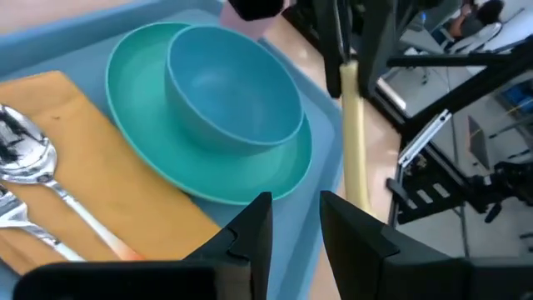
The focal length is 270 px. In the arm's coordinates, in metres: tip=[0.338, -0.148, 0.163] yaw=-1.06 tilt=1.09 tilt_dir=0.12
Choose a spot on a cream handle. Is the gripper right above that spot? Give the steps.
Cream handle: pixel (351, 142)
Going straight down, the gripper lands at: (161, 271)
Gap right in the image ≈ 0.022 m
Gap up in the image ≈ 0.029 m
Image right, in the arm's axes = (cos(yaw), sin(yaw)) = (cos(-1.06), sin(-1.06)) = (0.489, -0.872)
Image up, in the arm's axes = (-sin(yaw), cos(yaw)) = (0.872, 0.489)
Move = gap right × image right + gap up × image up = 0.022 × (0.489, -0.872) + 0.029 × (0.872, 0.489) = (0.036, -0.005) m
Goal = tip + move = (0.338, -0.148) + (0.036, -0.005) = (0.374, -0.153) m
Length of the move = √(0.036² + (-0.005)²) = 0.036 m
Lined up (within 0.02 m)? 0.036 ≥ 0.02, so no
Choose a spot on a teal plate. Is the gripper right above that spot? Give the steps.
Teal plate: pixel (226, 178)
Going straight down, the gripper lands at: (161, 271)
Gap right in the image ≈ 0.047 m
Gap up in the image ≈ 0.101 m
Image right, in the arm's axes = (cos(yaw), sin(yaw)) = (cos(-1.06), sin(-1.06)) = (0.489, -0.872)
Image up, in the arm's axes = (-sin(yaw), cos(yaw)) = (0.872, 0.489)
Move = gap right × image right + gap up × image up = 0.047 × (0.489, -0.872) + 0.101 × (0.872, 0.489) = (0.111, 0.008) m
Goal = tip + move = (0.338, -0.148) + (0.111, 0.008) = (0.449, -0.140) m
Length of the move = √(0.111² + 0.008²) = 0.111 m
Lined up (within 0.02 m)? 0.111 ≥ 0.02, so no
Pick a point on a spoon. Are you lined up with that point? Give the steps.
Spoon: pixel (28, 154)
Going straight down, the gripper lands at: (161, 271)
Gap right in the image ≈ -0.116 m
Gap up in the image ≈ 0.064 m
Image right, in the arm's axes = (cos(yaw), sin(yaw)) = (cos(-1.06), sin(-1.06)) = (0.489, -0.872)
Image up, in the arm's axes = (-sin(yaw), cos(yaw)) = (0.872, 0.489)
Move = gap right × image right + gap up × image up = -0.116 × (0.489, -0.872) + 0.064 × (0.872, 0.489) = (-0.001, 0.132) m
Goal = tip + move = (0.338, -0.148) + (-0.001, 0.132) = (0.337, -0.016) m
Length of the move = √((-0.001)² + 0.132²) = 0.132 m
Lined up (within 0.02 m)? 0.132 ≥ 0.02, so no
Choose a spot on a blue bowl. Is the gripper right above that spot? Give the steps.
Blue bowl: pixel (234, 102)
Going straight down, the gripper lands at: (161, 271)
Gap right in the image ≈ 0.039 m
Gap up in the image ≈ 0.200 m
Image right, in the arm's axes = (cos(yaw), sin(yaw)) = (cos(-1.06), sin(-1.06)) = (0.489, -0.872)
Image up, in the arm's axes = (-sin(yaw), cos(yaw)) = (0.872, 0.489)
Move = gap right × image right + gap up × image up = 0.039 × (0.489, -0.872) + 0.200 × (0.872, 0.489) = (0.193, 0.064) m
Goal = tip + move = (0.338, -0.148) + (0.193, 0.064) = (0.531, -0.084) m
Length of the move = √(0.193² + 0.064²) = 0.203 m
Lined up (within 0.02 m)? 0.203 ≥ 0.02, so no
